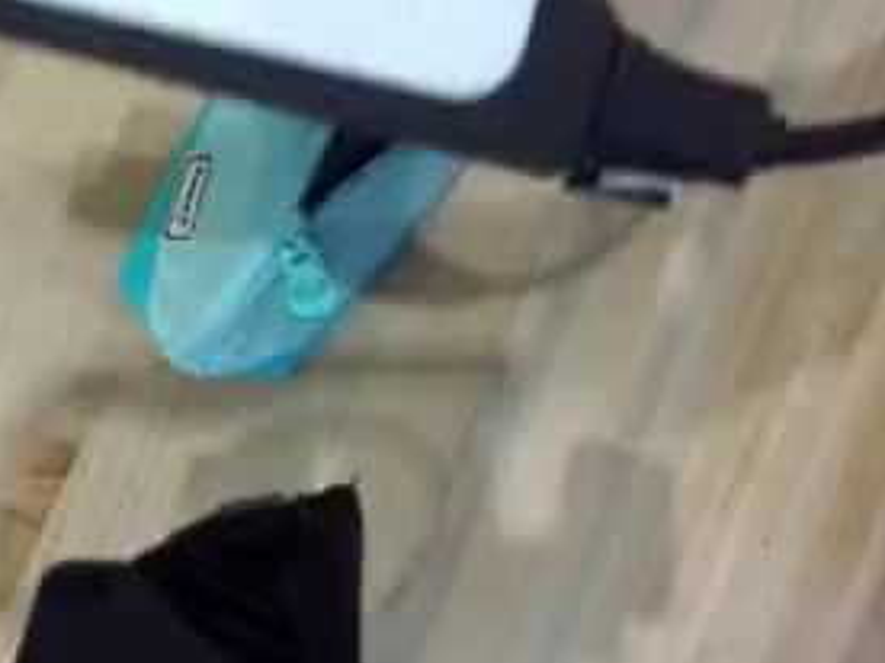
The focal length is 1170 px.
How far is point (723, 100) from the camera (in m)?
0.183
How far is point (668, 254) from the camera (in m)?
0.488
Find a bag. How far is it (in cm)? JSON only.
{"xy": [261, 232], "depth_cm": 39.2}
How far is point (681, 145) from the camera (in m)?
0.188
